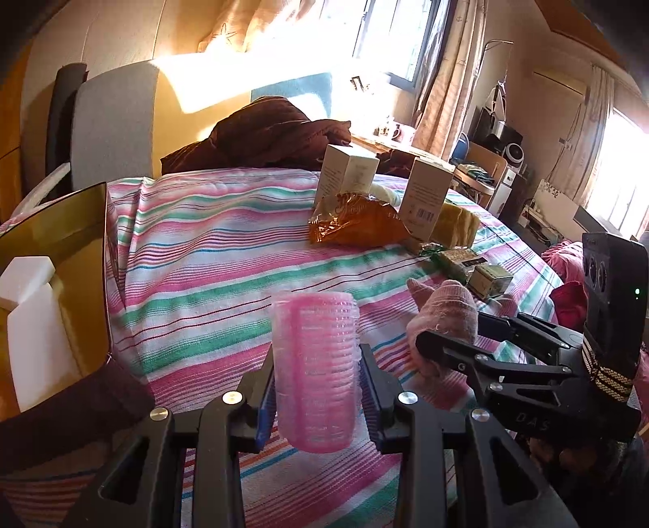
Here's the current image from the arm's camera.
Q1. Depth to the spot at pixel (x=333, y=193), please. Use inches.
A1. Somewhere near 11.8 in.

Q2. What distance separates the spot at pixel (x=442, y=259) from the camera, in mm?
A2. 281 mm.

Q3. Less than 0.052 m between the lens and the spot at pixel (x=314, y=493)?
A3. no

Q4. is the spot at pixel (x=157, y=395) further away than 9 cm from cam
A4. yes

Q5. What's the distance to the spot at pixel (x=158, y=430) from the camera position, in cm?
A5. I'd estimate 5.4 cm.

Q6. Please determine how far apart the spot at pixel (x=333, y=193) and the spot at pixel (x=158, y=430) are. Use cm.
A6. Around 30.0 cm.

